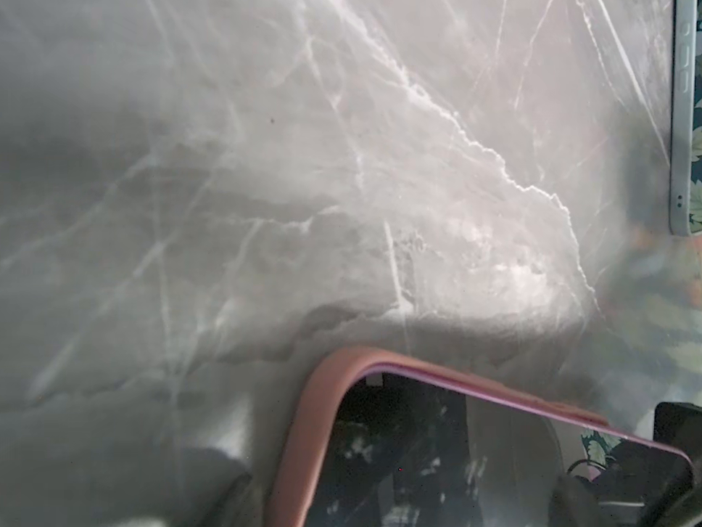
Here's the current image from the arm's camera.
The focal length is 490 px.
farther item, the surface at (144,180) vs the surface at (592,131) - the surface at (592,131)
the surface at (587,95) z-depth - 19.2 cm
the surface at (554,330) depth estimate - 18.6 cm
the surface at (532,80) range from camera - 16.3 cm
